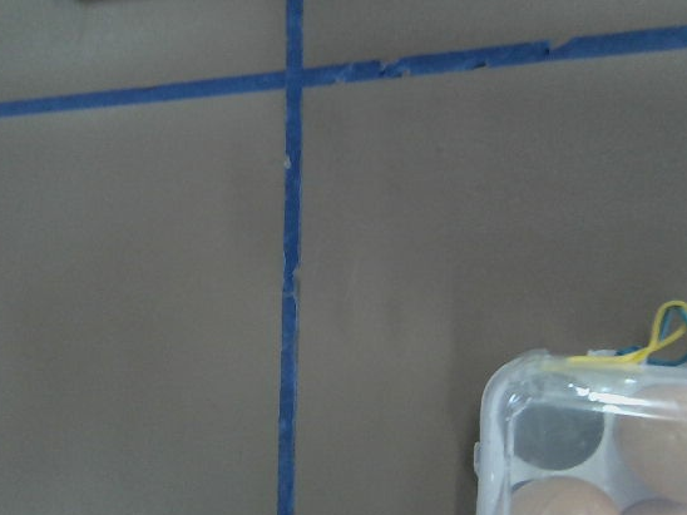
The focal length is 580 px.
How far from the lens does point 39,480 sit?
1.220 ft

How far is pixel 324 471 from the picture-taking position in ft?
1.002

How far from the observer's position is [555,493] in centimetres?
22.9

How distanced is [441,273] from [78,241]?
22.8 cm

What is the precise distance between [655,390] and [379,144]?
0.167 metres

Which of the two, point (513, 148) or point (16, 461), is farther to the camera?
point (16, 461)

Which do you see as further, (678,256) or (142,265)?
(142,265)

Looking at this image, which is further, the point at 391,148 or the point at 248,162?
the point at 248,162

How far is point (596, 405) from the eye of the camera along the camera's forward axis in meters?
0.233

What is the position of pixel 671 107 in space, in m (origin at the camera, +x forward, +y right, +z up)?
(0.252, 0.142, 0.065)

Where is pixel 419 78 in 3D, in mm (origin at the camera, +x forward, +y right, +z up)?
(290, 38, 89)

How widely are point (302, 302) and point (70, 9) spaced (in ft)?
0.782

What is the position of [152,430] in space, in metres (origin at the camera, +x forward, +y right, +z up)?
(0.342, -0.113, -0.103)

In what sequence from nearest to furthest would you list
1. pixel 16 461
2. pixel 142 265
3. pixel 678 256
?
pixel 678 256 → pixel 142 265 → pixel 16 461

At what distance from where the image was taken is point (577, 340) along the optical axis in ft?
0.866

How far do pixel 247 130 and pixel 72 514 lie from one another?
26.4 cm

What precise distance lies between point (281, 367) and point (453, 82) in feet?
0.565

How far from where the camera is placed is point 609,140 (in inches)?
10.25

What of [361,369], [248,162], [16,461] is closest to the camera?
[361,369]

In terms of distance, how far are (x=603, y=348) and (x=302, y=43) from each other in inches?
8.45

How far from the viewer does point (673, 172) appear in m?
0.252

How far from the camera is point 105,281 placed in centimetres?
35.4

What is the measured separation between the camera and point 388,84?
29.5 cm
